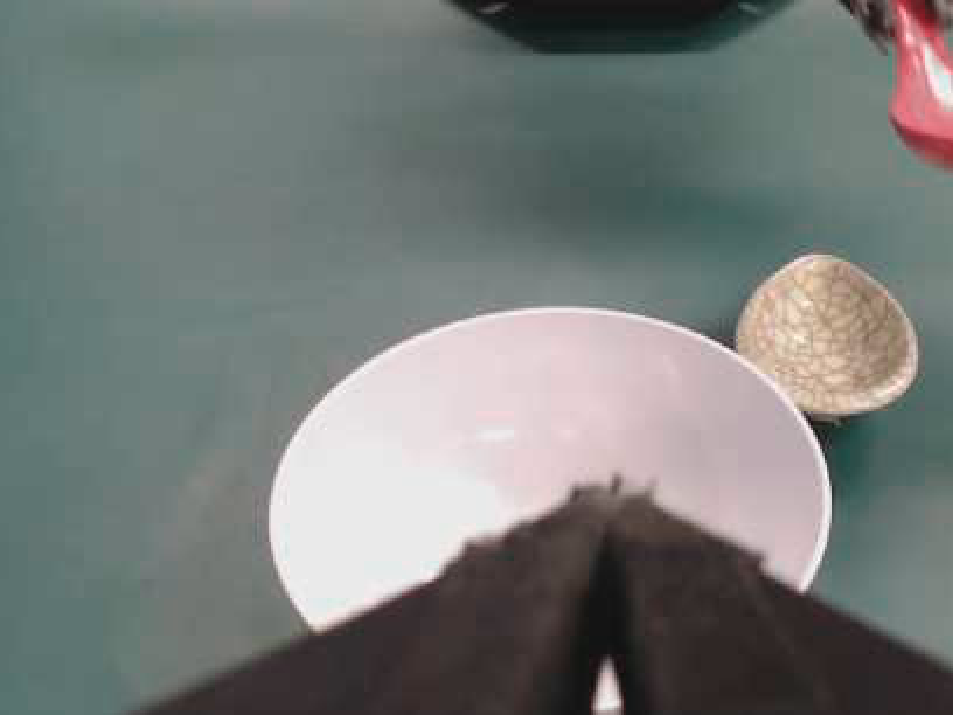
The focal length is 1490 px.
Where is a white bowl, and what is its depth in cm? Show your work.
Location: (346, 487)
Opposite edges: (273, 480), (813, 436)
Apparent size = √((813 - 273)² + (480 - 436)²) = 542 px
Actual size ≈ 15.6 cm
Distance = focal length × actual size / apparent size = 1490 × 15.6 / 542 = 42.9 cm
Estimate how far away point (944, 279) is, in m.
0.565
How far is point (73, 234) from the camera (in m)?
0.593
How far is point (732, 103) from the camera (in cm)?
65.2
